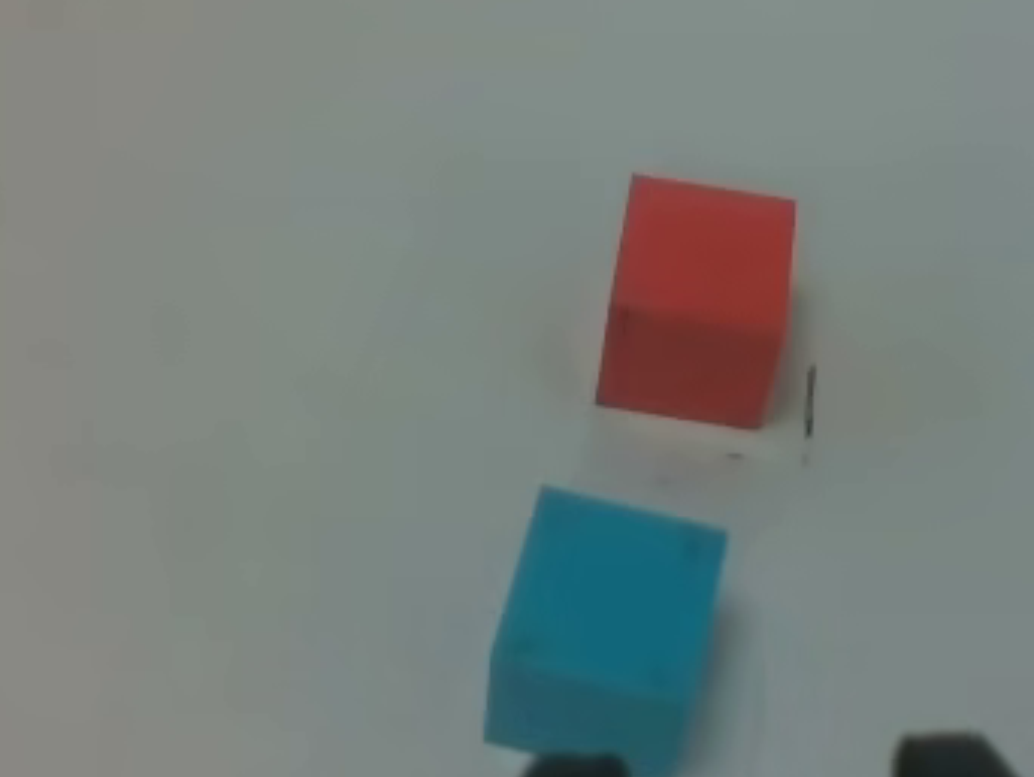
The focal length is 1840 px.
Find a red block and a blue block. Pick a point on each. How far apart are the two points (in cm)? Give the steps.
Red block: pixel (699, 300), depth ≈ 40.6 cm
Blue block: pixel (606, 630), depth ≈ 35.8 cm
Offset across the image ≈ 6.9 cm
Depth offset = 40.6 - 35.8 = 4.8 cm
Distance = sqrt(offset across the image^2 + depth offset^2) = sqrt(6.9^2 + 4.8^2) = 8.4 cm
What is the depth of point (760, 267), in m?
0.41
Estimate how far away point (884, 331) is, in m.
0.46
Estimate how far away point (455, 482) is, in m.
0.41
